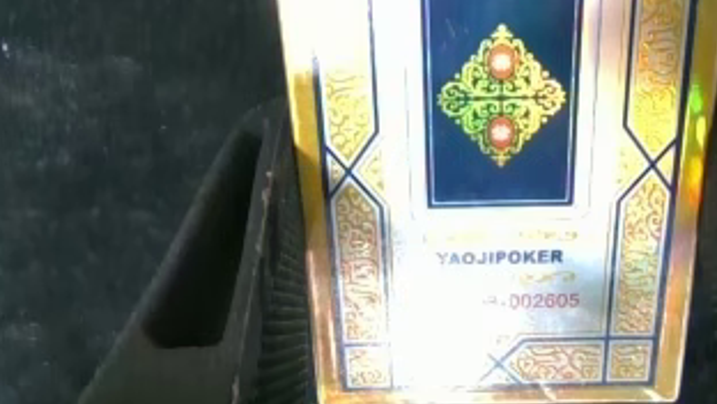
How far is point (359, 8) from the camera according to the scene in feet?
0.332

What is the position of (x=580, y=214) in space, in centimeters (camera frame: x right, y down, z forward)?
(3.5, 0.2, 11.3)

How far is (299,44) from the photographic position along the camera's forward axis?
10.5cm

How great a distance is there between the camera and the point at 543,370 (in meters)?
0.128

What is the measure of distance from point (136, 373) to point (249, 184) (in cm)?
3.3

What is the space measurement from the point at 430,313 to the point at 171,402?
5.4cm

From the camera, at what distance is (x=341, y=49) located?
4.12 inches

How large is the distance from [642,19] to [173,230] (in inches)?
3.36

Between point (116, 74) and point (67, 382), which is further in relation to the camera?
point (67, 382)

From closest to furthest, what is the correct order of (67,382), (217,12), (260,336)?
(260,336)
(217,12)
(67,382)

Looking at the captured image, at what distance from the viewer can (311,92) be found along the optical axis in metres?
0.109

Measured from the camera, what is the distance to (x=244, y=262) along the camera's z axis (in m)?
0.095

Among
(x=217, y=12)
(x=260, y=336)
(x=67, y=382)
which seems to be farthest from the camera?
(x=67, y=382)

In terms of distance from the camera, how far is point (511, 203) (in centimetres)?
11.4

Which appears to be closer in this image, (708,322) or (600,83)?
(600,83)

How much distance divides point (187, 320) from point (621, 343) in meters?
0.072

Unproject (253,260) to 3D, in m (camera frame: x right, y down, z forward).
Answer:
(-0.013, 0.007, 0.095)

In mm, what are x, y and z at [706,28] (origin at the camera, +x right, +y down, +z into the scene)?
(49, -24, 98)

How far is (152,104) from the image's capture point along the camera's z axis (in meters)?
0.123

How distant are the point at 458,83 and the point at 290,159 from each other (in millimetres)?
28

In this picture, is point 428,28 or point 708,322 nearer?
point 428,28

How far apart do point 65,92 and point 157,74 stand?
0.052 feet

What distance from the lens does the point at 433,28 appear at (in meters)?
0.101
